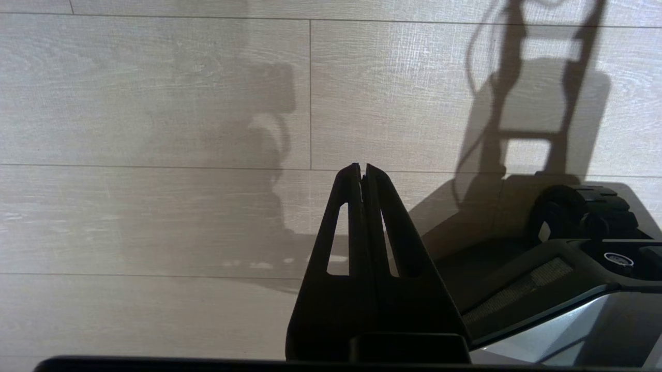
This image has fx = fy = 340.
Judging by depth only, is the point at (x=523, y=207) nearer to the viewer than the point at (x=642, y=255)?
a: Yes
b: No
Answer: b: No
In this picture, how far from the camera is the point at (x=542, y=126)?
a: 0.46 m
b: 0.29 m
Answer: a: 0.46 m
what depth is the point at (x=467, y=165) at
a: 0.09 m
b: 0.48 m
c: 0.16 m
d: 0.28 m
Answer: b: 0.48 m
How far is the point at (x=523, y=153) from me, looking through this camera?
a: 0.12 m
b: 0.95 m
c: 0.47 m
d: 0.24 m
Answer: c: 0.47 m
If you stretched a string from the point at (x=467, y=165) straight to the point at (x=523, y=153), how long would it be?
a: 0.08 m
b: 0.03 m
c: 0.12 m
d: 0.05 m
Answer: a: 0.08 m
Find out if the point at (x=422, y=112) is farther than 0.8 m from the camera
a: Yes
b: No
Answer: b: No
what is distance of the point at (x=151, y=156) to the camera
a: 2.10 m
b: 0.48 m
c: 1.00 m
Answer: b: 0.48 m
